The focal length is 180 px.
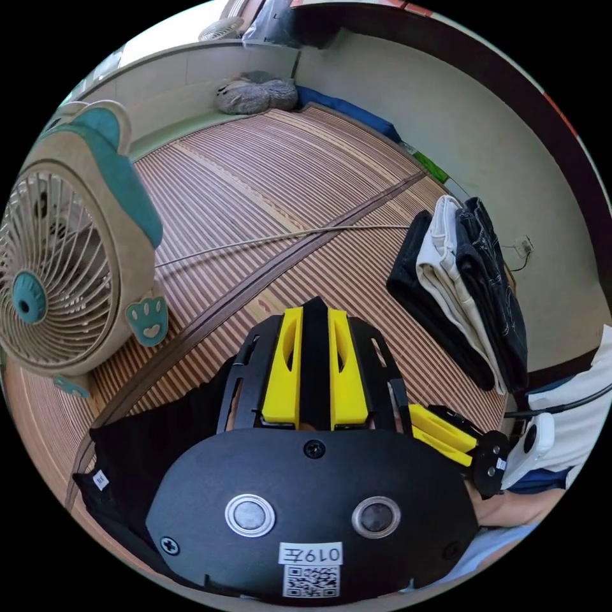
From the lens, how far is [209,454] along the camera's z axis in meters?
0.042

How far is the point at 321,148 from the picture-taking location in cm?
50.6

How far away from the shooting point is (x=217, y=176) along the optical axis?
357mm

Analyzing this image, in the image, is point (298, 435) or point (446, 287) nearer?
point (298, 435)

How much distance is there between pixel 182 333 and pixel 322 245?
29.3cm

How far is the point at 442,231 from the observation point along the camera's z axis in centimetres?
28.1

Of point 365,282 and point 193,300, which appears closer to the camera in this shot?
point 193,300

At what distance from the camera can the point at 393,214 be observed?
44.3 centimetres

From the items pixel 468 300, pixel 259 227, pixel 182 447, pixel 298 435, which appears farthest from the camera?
pixel 259 227

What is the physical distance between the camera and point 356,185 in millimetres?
454

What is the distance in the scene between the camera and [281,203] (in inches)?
14.11

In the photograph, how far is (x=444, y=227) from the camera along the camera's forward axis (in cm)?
28.3

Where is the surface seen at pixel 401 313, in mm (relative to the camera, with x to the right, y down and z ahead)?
(182, 6, 326)

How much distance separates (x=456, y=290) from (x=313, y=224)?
311 millimetres

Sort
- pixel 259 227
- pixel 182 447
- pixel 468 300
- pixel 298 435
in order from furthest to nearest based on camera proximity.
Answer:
pixel 259 227 → pixel 468 300 → pixel 182 447 → pixel 298 435

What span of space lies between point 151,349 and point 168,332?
41 millimetres

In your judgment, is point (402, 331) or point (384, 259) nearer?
point (402, 331)

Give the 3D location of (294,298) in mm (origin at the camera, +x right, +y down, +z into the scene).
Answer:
(-25, -20, 287)

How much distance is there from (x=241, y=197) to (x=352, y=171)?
0.394 metres

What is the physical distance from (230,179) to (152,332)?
0.402 metres

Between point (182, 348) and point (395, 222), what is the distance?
0.561m

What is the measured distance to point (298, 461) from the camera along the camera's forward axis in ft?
0.143

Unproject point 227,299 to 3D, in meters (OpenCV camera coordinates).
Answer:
(-0.128, -0.017, 0.264)
